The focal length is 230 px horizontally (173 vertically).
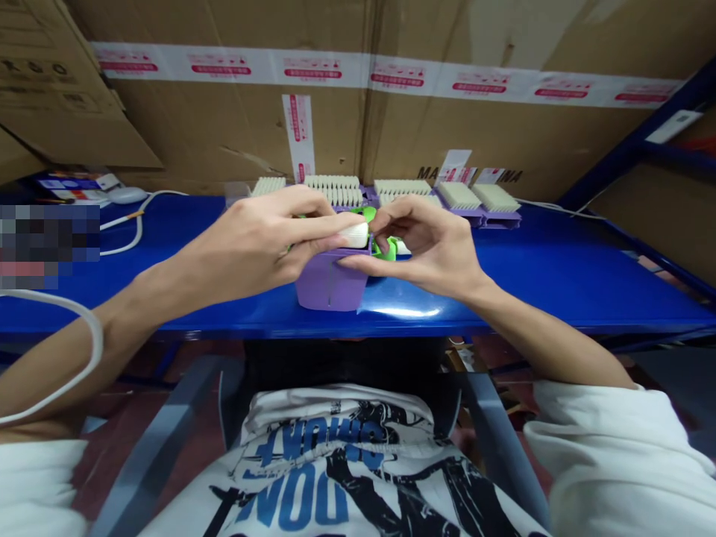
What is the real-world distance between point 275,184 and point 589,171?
2.102ft

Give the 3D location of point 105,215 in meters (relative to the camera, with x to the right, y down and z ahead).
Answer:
(-0.508, -0.143, 0.438)

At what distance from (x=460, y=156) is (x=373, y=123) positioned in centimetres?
18.7

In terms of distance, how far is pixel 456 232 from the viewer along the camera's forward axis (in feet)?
0.587

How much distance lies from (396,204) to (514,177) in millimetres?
504

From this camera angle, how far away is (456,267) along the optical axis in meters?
0.191

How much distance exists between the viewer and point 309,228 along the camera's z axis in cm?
14.8

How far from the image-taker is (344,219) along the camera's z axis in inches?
6.87

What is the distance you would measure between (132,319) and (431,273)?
21.3 centimetres

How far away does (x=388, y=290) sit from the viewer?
1.283 feet

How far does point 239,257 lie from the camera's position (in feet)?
0.426

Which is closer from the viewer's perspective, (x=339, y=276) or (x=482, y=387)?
(x=339, y=276)

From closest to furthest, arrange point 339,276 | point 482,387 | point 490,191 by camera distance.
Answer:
point 339,276 < point 482,387 < point 490,191

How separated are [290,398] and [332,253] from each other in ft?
1.250

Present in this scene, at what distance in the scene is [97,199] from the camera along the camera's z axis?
1.414 feet

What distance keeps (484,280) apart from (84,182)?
694 millimetres

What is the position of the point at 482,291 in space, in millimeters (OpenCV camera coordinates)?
(106, 26, 204)

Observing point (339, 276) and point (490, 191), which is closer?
point (339, 276)

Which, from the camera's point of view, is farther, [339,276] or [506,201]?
[506,201]

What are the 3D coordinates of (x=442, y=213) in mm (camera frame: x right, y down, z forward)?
(61, -53, 175)

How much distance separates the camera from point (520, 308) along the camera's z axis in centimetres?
22.1

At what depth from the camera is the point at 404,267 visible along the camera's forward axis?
0.619 feet

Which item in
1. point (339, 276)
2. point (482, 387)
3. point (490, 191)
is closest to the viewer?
point (339, 276)
